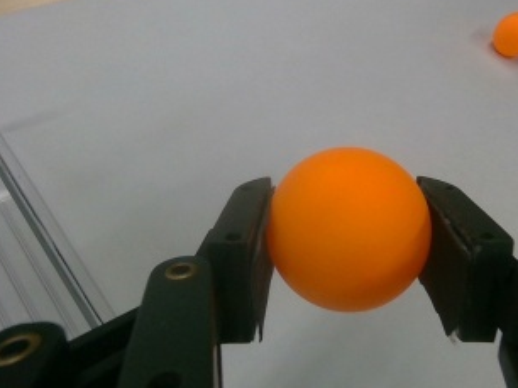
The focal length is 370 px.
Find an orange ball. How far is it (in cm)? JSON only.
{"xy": [515, 36], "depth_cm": 34.1}
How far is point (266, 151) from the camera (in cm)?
25.1
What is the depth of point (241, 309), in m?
0.07
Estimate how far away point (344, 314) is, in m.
0.20
